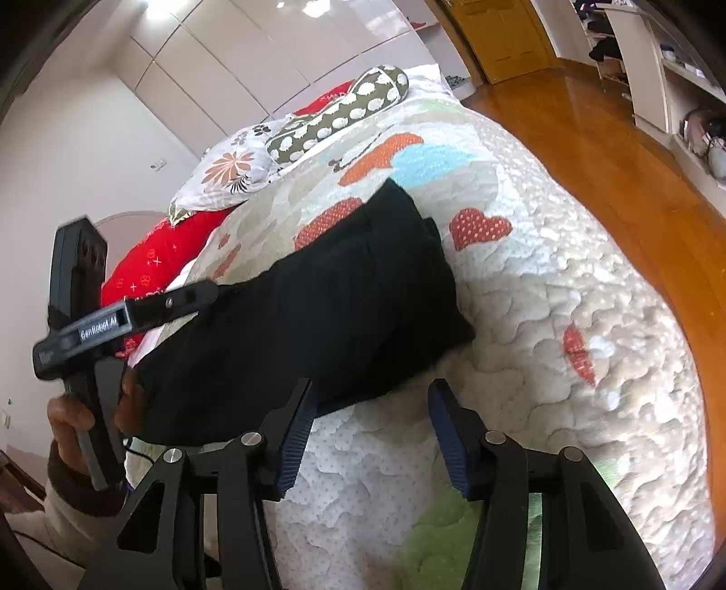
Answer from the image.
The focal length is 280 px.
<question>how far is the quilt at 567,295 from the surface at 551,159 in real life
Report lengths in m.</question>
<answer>1.236 m.</answer>
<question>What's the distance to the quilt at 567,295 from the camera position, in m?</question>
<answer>0.125 m.</answer>
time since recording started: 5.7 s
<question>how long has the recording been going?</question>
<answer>it's been going for 5.7 seconds.</answer>
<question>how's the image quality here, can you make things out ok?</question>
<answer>it's a bit soft and grainy, but the main things are easy to make out.</answer>
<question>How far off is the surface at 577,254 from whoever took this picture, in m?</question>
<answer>0.143 m.</answer>
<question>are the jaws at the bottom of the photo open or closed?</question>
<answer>open, nothing between them</answer>
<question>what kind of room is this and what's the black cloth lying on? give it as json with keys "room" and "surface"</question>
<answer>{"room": "bedroom", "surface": "bed"}</answer>
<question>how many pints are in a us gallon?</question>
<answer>8 pints</answer>
